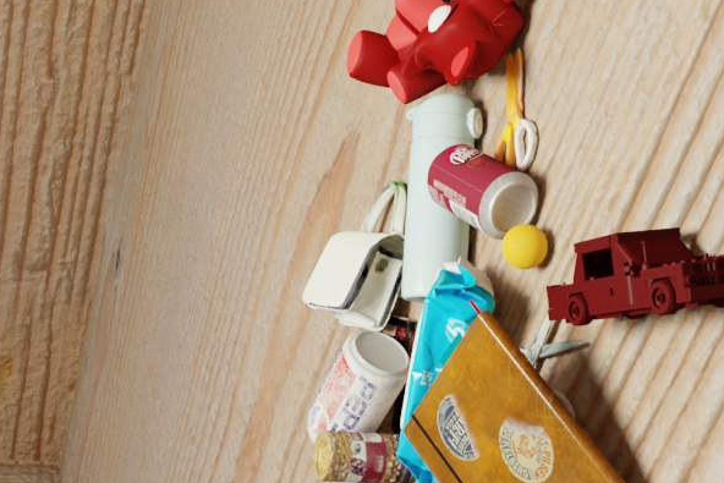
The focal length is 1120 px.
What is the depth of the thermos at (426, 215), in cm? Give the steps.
Edge pixels: (433, 94), (426, 296)
Real span across the line of sight ≈ 20.5 cm
Span in pixels = √((433 − 426)² + (296 − 94)²) = 202 px
Distance from the camera = focal length × real span / span in pixels = 1120 × 20.5 / 202 = 113.7 cm
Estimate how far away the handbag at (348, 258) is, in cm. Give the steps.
Edge pixels: (396, 182), (341, 325)
Real span across the line of sight ≈ 17.7 cm
Span in pixels = √((396 − 341)² + (325 − 182)²) = 153 px
Distance from the camera = focal length × real span / span in pixels = 1120 × 17.7 / 153 = 129.6 cm
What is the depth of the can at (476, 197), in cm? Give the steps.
Edge pixels: (428, 168), (533, 219)
Real span across the line of sight ≈ 10.9 cm
Span in pixels = √((533 − 428)² + (219 − 168)²) = 117 px
Distance from the camera = focal length × real span / span in pixels = 1120 × 10.9 / 117 = 104.3 cm
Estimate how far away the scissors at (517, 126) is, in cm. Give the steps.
Edge pixels: (521, 48), (508, 163)
Real span across the line of sight ≈ 10.9 cm
Span in pixels = √((521 − 508)² + (163 − 48)²) = 116 px
Distance from the camera = focal length × real span / span in pixels = 1120 × 10.9 / 116 = 105.2 cm
